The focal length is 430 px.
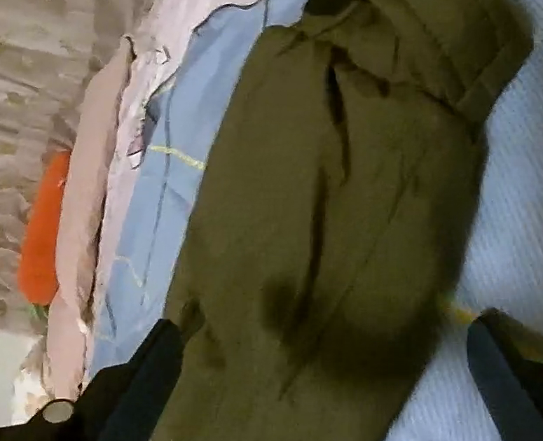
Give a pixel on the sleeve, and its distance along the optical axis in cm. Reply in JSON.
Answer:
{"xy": [333, 243], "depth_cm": 13.5}

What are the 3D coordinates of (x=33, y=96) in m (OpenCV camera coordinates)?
(-0.788, -0.390, 1.220)

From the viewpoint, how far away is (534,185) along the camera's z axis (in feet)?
0.334

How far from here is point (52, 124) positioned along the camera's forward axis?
1.269 metres

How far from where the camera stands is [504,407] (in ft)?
0.259

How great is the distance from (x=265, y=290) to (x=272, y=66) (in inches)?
3.58

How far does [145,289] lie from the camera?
0.431 meters

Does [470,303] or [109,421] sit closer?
[109,421]

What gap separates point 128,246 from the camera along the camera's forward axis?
553 millimetres

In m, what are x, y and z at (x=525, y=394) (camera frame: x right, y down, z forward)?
(0.049, 0.035, 0.070)

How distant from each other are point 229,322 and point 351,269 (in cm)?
7.9

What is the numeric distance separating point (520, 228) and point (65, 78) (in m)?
1.437

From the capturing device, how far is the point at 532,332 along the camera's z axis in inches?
3.77

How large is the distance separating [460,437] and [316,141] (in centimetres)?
10.4

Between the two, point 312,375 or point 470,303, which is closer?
point 470,303

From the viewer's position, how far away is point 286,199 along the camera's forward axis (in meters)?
0.150

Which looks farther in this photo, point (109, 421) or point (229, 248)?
point (229, 248)

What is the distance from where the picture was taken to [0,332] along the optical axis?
1315mm
